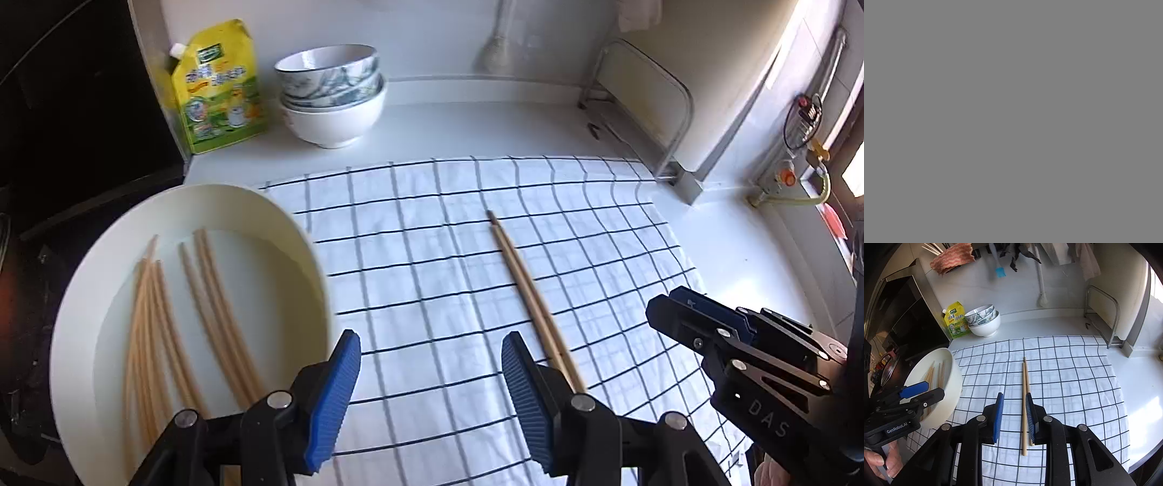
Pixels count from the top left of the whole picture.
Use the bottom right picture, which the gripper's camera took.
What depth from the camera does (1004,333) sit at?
0.442 meters

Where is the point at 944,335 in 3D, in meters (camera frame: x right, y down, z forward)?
(-0.344, -0.175, 0.475)

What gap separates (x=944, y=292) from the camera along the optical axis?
0.364 metres

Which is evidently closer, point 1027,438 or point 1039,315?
point 1027,438

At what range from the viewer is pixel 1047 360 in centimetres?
31.4

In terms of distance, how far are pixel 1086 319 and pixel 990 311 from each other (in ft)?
1.326

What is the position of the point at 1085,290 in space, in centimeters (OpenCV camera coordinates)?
(29.7, -33.4, 32.1)

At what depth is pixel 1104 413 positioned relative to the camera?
7.37 inches

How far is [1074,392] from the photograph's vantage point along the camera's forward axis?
0.789 feet

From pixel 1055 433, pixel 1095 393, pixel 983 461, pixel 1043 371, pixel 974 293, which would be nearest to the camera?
pixel 1055 433

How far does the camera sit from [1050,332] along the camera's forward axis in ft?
1.283

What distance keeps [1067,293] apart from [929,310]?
1.961 ft

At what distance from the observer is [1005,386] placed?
295 mm

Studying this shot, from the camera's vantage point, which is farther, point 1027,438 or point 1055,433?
point 1027,438

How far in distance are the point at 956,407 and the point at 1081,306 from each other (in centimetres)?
61.2

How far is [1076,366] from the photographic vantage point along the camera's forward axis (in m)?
0.280

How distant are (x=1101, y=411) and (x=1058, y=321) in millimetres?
380

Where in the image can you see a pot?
(887,366)
